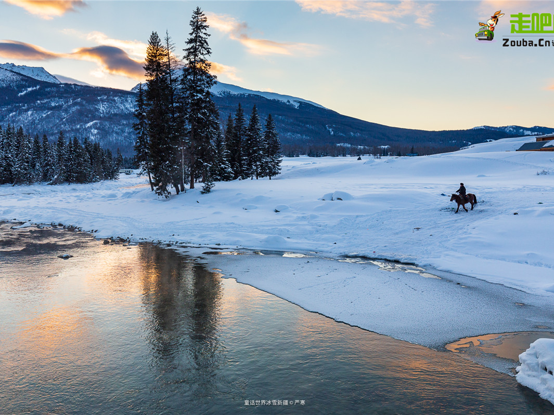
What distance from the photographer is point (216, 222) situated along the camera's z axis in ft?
71.5

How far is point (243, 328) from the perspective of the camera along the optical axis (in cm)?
769

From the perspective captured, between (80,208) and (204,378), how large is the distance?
30.3m

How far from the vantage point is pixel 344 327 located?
787 cm

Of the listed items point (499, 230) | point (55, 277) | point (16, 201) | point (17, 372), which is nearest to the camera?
point (17, 372)

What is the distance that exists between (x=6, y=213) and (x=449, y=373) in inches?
1471

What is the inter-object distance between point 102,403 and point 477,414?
225 inches

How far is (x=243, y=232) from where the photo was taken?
61.7 ft

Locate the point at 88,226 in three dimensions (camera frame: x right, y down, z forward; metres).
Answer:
(-13.27, 1.35, 23.00)

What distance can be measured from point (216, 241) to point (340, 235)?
22.2ft

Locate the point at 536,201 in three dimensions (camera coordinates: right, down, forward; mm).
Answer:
(13838, -308, 17586)

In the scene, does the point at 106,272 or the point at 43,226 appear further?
the point at 43,226

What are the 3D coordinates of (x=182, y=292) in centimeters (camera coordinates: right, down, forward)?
(-294, 264, 1014)

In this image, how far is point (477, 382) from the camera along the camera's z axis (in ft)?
18.8

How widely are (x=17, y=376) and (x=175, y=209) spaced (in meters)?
22.0

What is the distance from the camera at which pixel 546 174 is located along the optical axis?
3182 centimetres

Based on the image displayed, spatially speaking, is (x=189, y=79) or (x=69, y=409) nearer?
(x=69, y=409)

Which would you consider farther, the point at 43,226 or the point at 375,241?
the point at 43,226

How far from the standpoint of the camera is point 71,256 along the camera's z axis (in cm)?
1477

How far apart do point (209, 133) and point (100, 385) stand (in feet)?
94.0

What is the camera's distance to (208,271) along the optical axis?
12505 millimetres

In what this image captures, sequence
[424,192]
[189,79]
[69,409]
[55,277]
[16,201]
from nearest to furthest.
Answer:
1. [69,409]
2. [55,277]
3. [424,192]
4. [189,79]
5. [16,201]

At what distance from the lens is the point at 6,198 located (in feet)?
142
